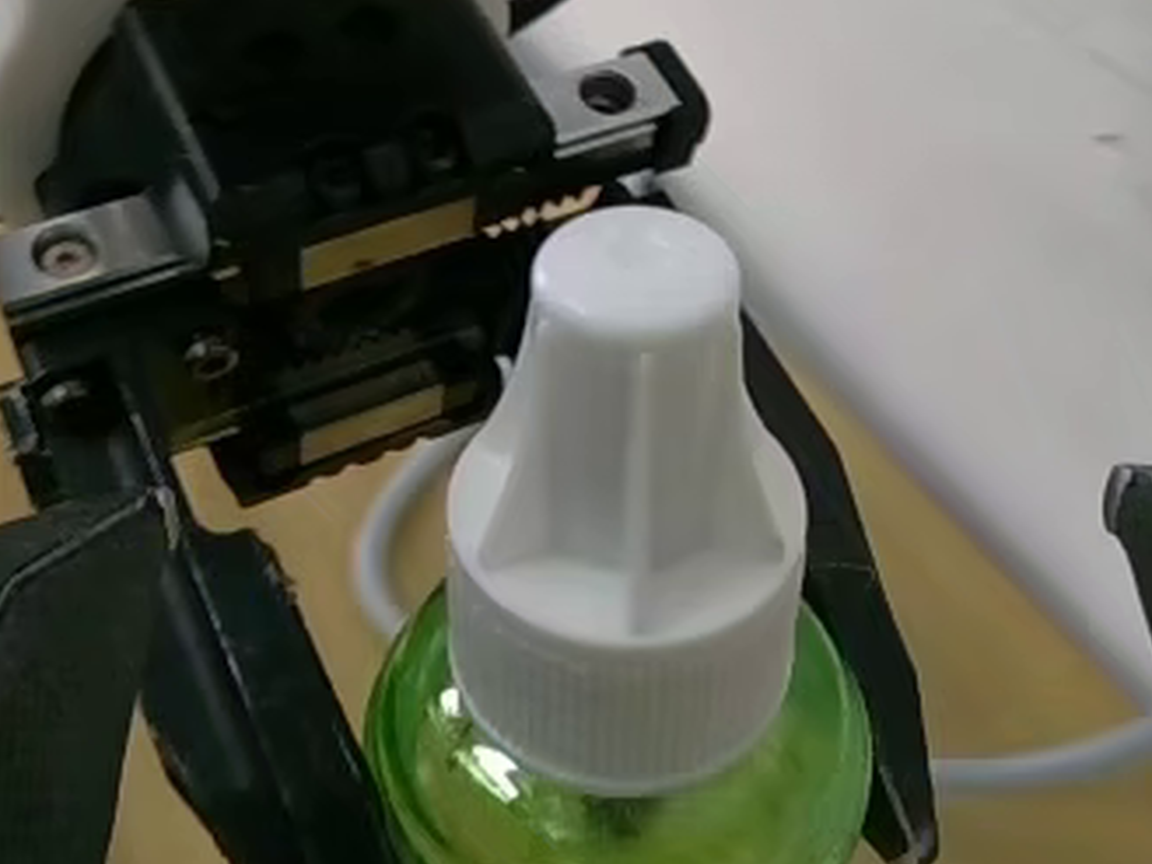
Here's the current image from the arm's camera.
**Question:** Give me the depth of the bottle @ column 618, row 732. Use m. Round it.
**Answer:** About 0.10 m

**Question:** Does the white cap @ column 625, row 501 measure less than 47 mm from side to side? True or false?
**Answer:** True

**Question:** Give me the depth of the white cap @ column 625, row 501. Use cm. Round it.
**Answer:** About 9 cm

